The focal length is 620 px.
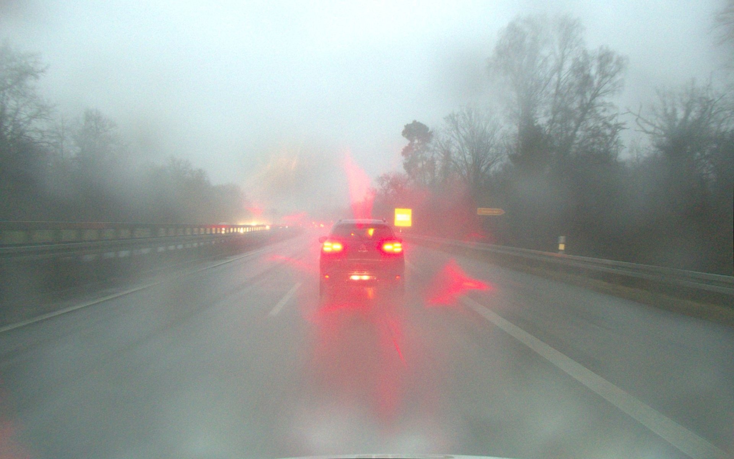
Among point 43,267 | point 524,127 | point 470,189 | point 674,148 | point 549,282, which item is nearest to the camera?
point 43,267

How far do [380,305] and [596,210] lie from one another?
1824 cm

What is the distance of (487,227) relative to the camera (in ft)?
114

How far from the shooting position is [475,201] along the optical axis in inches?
1368

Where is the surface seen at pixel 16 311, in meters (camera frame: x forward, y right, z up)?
(10.67, -6.16, -1.41)

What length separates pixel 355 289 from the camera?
1175 centimetres

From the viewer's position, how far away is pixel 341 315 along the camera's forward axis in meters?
11.7

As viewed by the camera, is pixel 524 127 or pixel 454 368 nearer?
pixel 454 368

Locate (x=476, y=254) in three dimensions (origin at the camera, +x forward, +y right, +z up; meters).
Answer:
(34.73, 5.81, -1.56)

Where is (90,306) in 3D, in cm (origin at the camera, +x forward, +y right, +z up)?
(1143, -523, -142)

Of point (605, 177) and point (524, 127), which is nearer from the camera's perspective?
point (605, 177)

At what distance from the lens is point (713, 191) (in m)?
19.4

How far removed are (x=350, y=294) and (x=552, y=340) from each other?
179 inches

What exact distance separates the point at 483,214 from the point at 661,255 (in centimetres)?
1481

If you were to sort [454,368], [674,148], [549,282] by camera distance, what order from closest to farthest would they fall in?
[454,368], [549,282], [674,148]

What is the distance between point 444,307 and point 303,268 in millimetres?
2805

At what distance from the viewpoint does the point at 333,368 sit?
22.0 ft

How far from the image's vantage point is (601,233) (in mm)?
26572

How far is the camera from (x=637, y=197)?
26.7 metres

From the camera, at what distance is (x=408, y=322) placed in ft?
38.7

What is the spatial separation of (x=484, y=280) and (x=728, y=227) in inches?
699

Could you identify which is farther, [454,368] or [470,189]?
[470,189]

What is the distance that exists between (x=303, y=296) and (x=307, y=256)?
74cm
